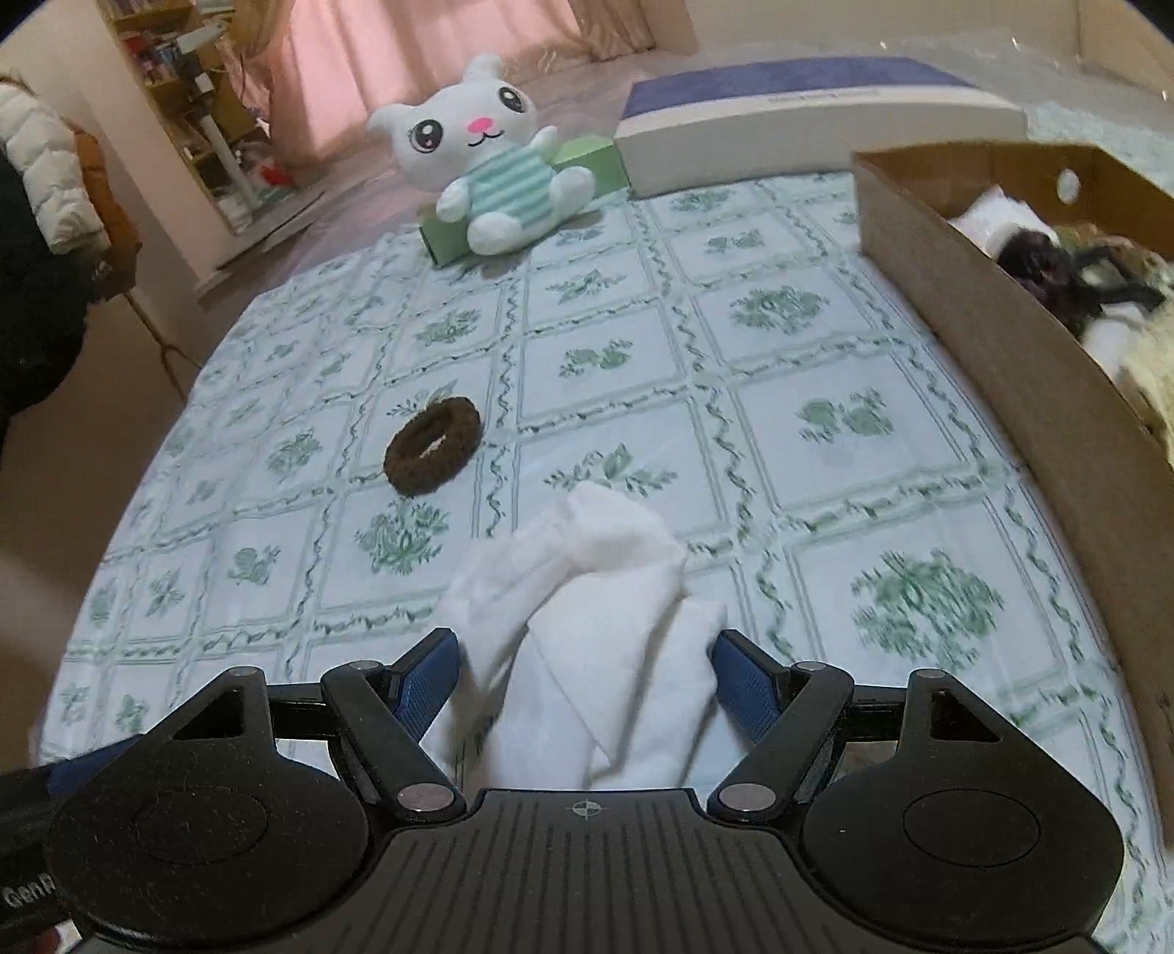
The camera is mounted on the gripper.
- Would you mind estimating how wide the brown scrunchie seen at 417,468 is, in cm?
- 5.5 centimetres
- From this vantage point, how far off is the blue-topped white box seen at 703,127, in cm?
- 34.3 centimetres
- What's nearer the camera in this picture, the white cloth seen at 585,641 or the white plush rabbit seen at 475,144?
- the white cloth
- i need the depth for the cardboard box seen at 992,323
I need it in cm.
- 15.7 centimetres
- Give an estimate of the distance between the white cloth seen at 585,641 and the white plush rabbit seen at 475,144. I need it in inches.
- 14.8 inches
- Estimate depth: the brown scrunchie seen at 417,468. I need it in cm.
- 25.0 centimetres
